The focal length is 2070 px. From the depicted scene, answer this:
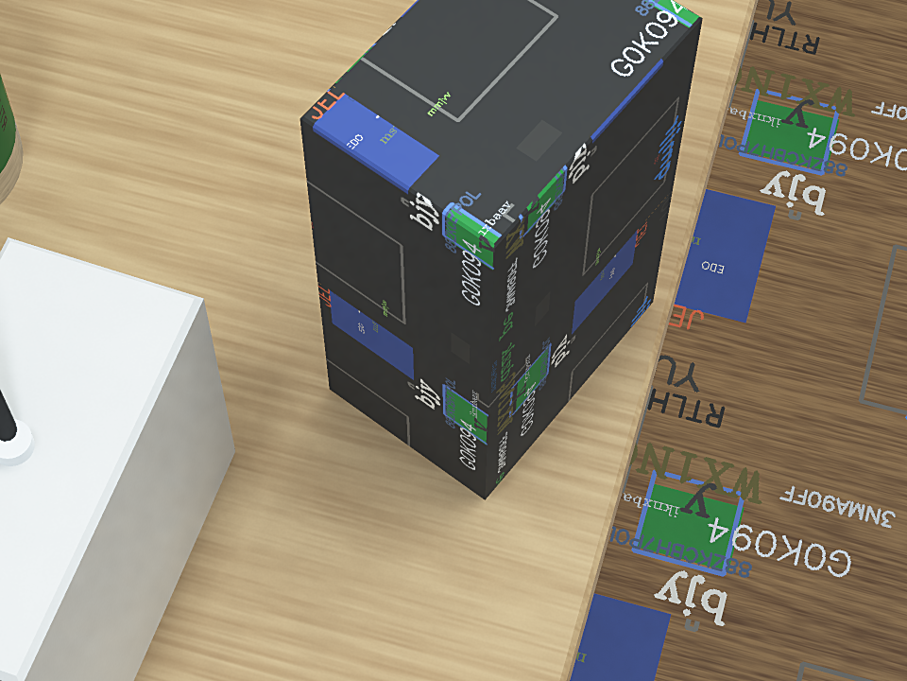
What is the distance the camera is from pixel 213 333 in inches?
28.67

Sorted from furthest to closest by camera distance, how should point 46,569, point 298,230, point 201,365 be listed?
1. point 298,230
2. point 201,365
3. point 46,569

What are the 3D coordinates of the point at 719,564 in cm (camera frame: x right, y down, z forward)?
(21.4, 17.9, 166.6)

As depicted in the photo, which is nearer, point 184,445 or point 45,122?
point 184,445

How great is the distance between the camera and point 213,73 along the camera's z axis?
2.565ft

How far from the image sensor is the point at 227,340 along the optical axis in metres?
0.73

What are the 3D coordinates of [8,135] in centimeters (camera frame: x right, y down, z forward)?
(-15.9, -7.3, 73.9)

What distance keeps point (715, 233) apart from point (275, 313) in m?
1.12

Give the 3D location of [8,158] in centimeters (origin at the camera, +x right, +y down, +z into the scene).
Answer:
(-16.0, -6.5, 74.4)

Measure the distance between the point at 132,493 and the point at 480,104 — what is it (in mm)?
151

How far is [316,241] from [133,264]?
13.4 cm

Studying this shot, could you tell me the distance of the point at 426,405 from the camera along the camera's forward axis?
0.67 metres

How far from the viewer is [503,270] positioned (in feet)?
1.87

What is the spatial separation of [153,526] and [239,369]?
0.332 ft

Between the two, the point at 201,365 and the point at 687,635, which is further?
the point at 687,635

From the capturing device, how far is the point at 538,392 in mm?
674

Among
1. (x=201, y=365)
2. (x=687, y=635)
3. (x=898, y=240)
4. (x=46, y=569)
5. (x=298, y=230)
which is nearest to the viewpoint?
(x=46, y=569)

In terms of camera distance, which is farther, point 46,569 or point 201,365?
point 201,365

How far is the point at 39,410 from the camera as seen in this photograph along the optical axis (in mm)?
592

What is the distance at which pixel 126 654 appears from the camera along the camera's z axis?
0.65 metres

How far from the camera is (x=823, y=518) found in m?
1.69

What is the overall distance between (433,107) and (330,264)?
0.08 m

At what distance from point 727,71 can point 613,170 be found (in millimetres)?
195
